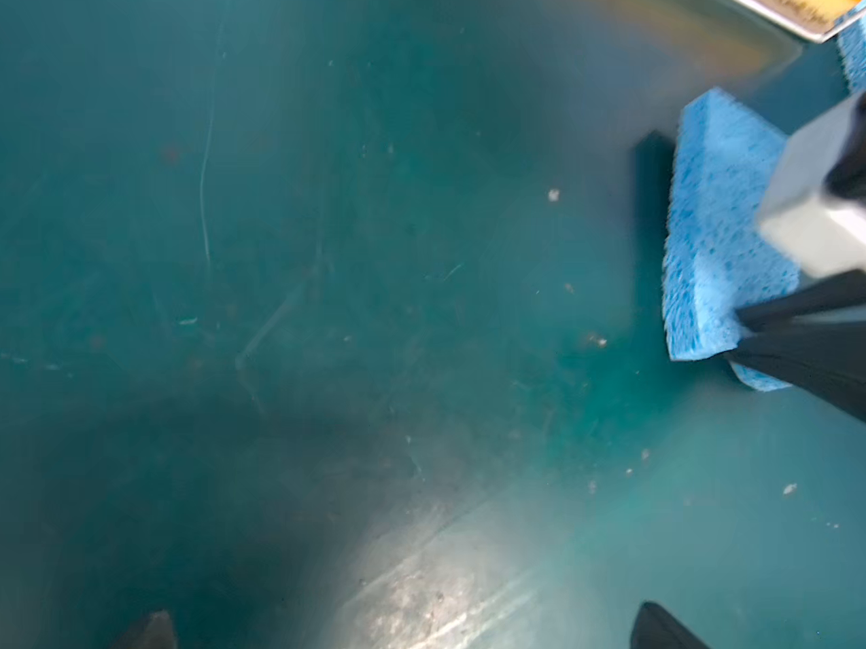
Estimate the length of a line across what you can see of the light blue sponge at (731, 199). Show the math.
Real span: about 11.1 cm
Edge pixels: (731, 96), (731, 349)
Apparent span = 349 - 96 = 253 px
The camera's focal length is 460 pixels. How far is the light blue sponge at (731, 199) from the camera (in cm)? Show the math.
Distance from the camera = focal length * real span / apparent span = 460 * 11.1 / 253 = 20.2 cm
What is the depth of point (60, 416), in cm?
11.5
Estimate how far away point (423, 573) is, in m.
0.15
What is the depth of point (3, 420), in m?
0.11
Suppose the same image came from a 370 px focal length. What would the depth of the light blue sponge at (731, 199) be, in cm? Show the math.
Distance from the camera = focal length * real span / apparent span = 370 * 11.1 / 253 = 16.2 cm
